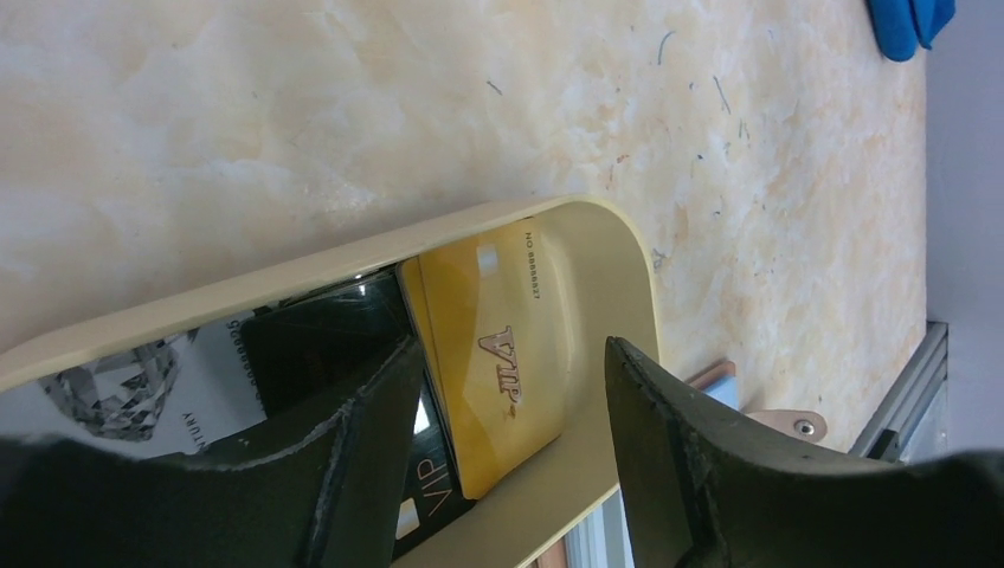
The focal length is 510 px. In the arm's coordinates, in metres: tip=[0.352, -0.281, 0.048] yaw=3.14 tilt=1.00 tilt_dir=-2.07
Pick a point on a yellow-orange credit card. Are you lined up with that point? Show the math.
Yellow-orange credit card: at (482, 301)
Spot straight below the gripper: (472, 341)
Offset right in the picture ~ 0.004 m
Offset up in the picture ~ 0.013 m
Picture right, in the arm's axes = (cos(yaw), sin(yaw)) = (cos(3.14), sin(3.14)) = (-1.000, 0.002)
Picture up, in the arm's axes = (-sin(yaw), cos(yaw)) = (-0.002, -1.000)
Move = offset right * picture right + offset up * picture up = 0.004 * (-1.000, 0.002) + 0.013 * (-0.002, -1.000) = (-0.004, -0.013) m
New position = tip + move = (0.352, -0.281) + (-0.004, -0.013) = (0.348, -0.294) m
Distance to move = sqrt((-0.004)**2 + (-0.013)**2) = 0.014 m
Lined up (within 0.02 m)? 0.014 < 0.02, so yes
